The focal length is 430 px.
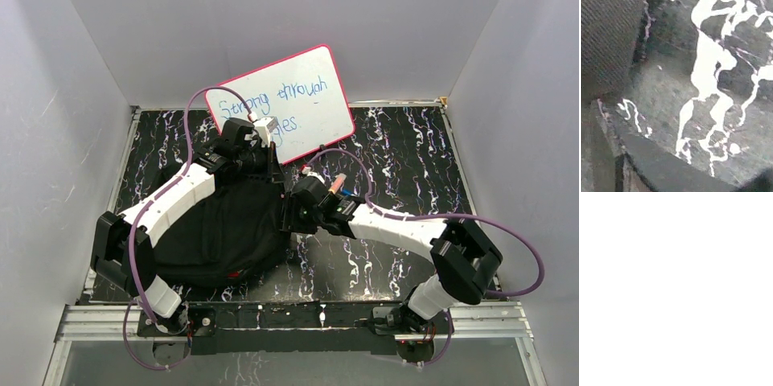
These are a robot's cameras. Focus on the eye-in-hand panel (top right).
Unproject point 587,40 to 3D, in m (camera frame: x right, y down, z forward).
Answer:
(-0.030, -0.019, 0.143)

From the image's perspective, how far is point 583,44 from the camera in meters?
0.142

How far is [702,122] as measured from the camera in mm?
217

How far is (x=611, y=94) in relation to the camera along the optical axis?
0.570 ft

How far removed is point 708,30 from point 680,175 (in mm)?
121

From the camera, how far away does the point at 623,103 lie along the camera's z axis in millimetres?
225

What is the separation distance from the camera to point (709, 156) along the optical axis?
22.3cm

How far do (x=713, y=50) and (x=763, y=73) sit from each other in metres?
0.023

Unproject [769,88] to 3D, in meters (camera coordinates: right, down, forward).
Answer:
(0.038, -0.004, 0.202)

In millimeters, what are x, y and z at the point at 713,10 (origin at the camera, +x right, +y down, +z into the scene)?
(15, -37, 195)

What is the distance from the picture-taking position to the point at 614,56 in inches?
6.33

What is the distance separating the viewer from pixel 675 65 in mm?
209

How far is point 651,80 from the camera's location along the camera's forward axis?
0.706 ft

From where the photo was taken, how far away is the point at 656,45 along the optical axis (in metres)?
0.208
